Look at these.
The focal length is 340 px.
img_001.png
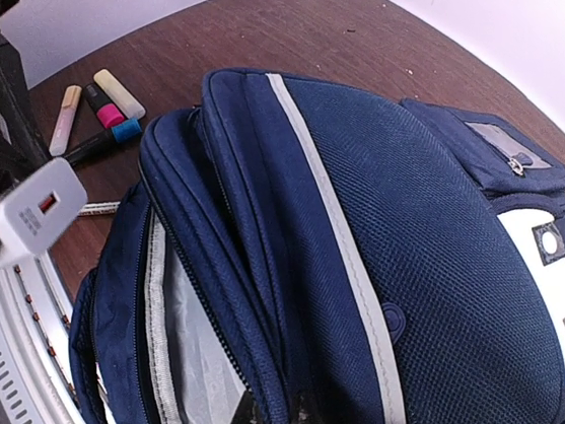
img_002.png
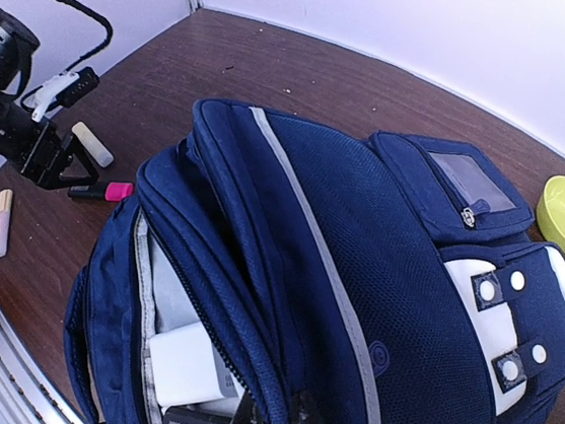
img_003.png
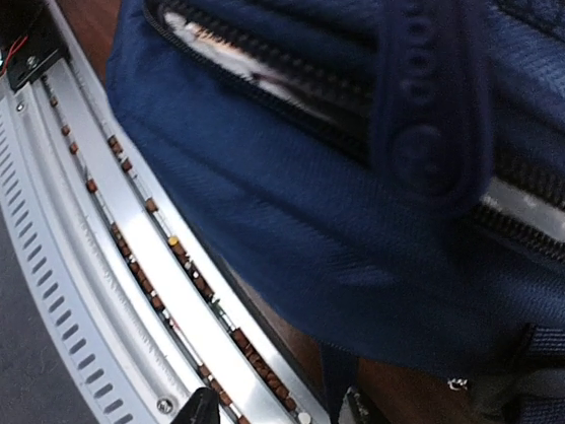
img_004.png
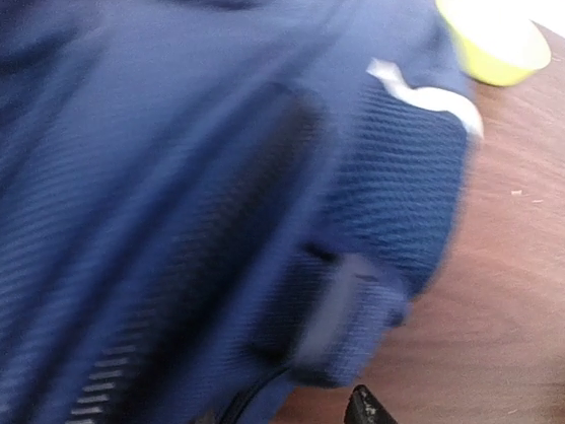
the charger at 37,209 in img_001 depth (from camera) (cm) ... 12.3
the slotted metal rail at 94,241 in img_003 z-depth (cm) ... 20.1
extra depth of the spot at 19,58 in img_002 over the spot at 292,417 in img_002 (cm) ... 15.6
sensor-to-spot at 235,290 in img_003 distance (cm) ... 18.6
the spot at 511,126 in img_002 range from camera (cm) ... 49.3
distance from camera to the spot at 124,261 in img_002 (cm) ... 23.3
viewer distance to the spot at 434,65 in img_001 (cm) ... 48.2
